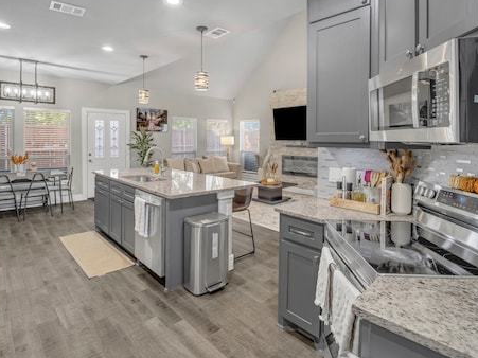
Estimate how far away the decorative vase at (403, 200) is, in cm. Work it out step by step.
Opposite edges: (401, 182), (401, 215)
Actual span ≈ 21.9 cm
Span in the image = 215 - 182 = 33 px
Focal length ≈ 290 px
Depth = focal length · actual span / span in the image = 290 · 21.9 / 33 = 192.5 cm
